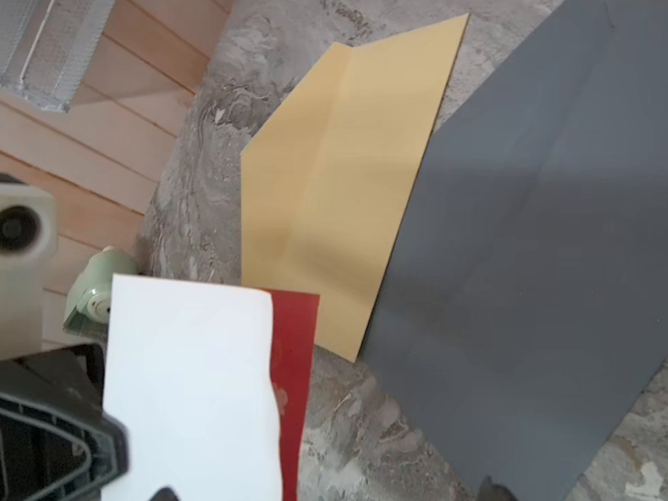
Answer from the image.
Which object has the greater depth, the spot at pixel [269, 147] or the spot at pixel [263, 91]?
the spot at pixel [263, 91]
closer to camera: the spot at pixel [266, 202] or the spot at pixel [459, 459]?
the spot at pixel [459, 459]
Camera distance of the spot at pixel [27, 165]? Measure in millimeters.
581 mm
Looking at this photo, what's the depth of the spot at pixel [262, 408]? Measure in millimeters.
128 mm
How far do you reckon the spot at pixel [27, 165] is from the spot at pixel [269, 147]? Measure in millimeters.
395 mm
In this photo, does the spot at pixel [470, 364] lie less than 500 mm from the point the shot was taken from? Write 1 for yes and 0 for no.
1
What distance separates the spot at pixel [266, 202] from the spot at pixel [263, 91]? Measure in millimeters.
165 mm
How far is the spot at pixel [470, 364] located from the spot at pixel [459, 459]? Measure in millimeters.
41 mm
